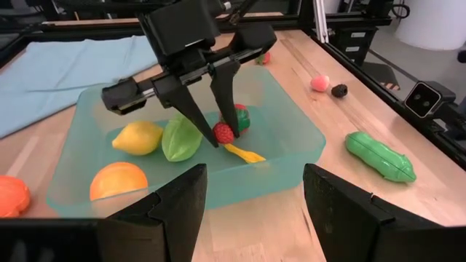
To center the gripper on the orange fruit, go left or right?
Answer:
Left.
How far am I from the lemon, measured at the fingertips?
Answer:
About 21.5 centimetres.
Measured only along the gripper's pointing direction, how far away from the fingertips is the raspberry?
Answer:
About 13.8 centimetres.
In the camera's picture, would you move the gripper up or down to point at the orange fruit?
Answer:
Down.
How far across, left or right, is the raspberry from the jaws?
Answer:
2.3 centimetres to the left.
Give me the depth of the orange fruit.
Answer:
About 21.4 centimetres.
